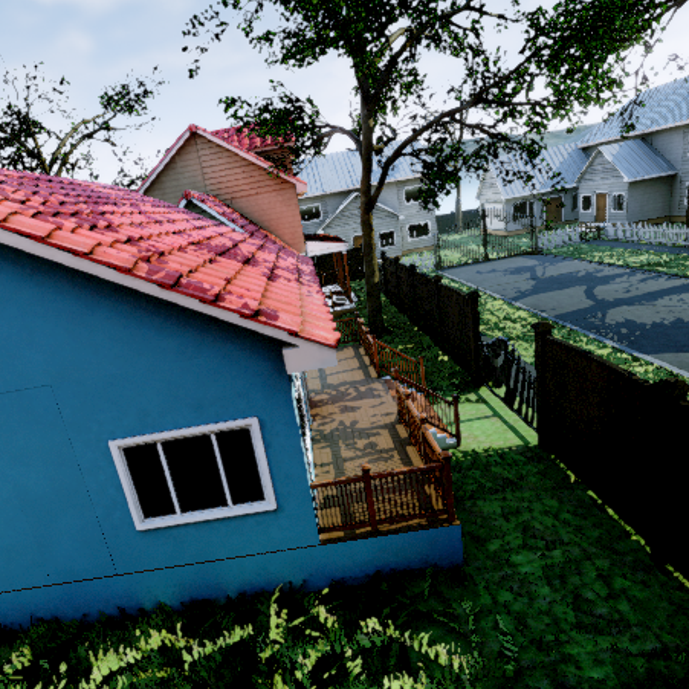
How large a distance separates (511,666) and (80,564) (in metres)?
5.79

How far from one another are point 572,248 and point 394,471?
31947 mm

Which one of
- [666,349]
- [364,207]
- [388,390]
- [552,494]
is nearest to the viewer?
[552,494]

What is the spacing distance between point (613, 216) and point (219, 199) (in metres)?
30.0

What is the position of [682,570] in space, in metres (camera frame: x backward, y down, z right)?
(-6.69, 2.95, 4.34)

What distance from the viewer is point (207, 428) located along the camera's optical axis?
6194mm

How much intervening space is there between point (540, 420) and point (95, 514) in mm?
8230

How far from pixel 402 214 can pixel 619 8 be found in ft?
95.9

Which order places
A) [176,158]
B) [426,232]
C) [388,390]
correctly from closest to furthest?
[388,390]
[176,158]
[426,232]

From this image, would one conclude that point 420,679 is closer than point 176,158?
Yes

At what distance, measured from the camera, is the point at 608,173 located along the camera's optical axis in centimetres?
3838

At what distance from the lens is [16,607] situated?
6.64m

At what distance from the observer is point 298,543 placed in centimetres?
681

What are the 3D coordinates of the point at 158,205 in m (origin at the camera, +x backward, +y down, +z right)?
(-12.67, -3.66, -4.96)

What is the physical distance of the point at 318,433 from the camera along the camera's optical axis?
10351mm

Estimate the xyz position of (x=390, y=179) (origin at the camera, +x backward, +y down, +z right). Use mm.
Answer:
(-41731, -13530, 3539)

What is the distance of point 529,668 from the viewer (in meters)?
5.58

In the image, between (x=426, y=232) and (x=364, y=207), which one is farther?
(x=426, y=232)

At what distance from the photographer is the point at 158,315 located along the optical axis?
19.0 feet

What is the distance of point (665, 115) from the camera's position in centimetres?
3725

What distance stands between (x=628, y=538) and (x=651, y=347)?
31.2 feet

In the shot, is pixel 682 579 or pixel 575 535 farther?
pixel 575 535

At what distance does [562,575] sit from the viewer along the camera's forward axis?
690 cm
